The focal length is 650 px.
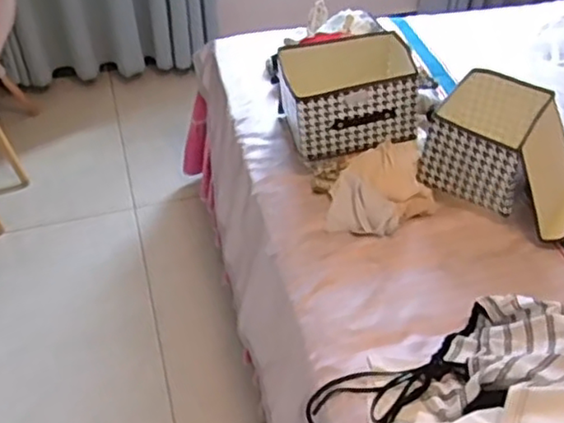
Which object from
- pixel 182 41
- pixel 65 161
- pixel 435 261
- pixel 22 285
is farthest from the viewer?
pixel 182 41

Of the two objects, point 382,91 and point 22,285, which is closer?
point 382,91

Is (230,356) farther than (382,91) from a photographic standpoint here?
Yes

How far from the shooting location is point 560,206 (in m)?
1.315

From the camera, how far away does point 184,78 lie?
101.59 inches

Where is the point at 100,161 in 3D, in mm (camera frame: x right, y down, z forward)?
(-621, -173, 2254)

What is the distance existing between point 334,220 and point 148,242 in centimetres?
84.7

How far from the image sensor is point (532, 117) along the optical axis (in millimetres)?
1375

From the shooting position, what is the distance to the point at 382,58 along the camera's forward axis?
1429 mm

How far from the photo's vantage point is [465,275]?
1233 mm

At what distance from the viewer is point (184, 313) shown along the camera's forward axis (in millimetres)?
1751

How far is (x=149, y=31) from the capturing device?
2486mm

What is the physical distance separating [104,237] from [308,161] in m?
0.891

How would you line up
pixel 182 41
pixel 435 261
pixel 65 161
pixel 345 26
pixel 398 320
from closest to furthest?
pixel 398 320 → pixel 435 261 → pixel 345 26 → pixel 65 161 → pixel 182 41

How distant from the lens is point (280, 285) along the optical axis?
1.258 metres

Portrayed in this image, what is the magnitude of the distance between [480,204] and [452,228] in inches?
2.90

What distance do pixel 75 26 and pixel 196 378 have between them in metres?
1.473

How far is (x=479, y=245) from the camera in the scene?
126.7 centimetres

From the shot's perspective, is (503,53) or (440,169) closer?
(440,169)

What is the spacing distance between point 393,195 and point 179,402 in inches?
29.46

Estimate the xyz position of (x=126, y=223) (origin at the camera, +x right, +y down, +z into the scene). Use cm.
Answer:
(-47.9, 3.5, 203.9)

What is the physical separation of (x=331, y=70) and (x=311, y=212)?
0.342 m

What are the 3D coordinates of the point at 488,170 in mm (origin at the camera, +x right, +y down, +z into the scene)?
(396, -79, 1229)
